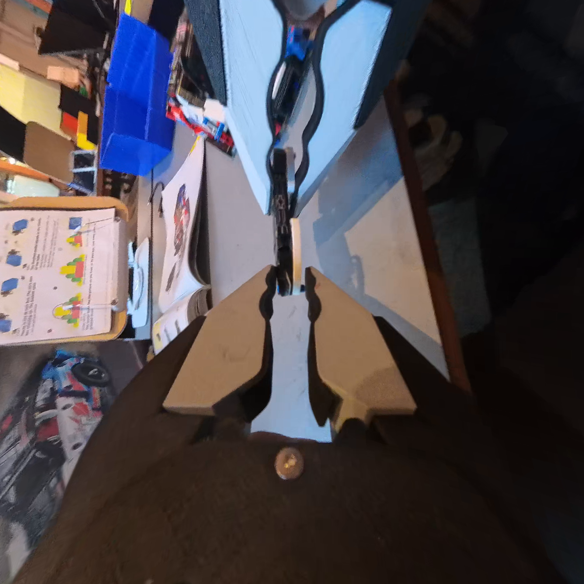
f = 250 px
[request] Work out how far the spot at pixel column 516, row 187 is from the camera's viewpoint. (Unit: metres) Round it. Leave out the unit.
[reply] 0.21
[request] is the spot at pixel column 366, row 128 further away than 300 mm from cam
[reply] No
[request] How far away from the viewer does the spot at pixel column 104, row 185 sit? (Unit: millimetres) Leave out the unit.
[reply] 1860
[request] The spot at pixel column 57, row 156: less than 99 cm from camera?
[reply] No
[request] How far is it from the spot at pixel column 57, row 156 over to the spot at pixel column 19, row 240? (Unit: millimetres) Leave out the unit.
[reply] 1661
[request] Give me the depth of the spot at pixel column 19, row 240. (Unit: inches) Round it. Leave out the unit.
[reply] 20
